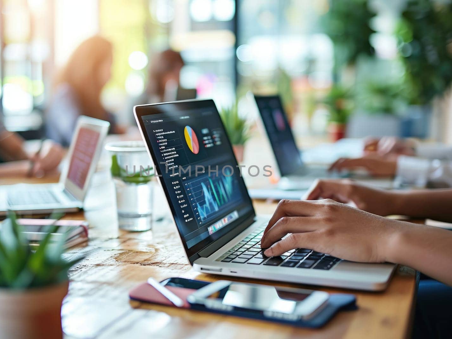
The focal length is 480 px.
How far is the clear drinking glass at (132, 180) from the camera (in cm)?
113.3
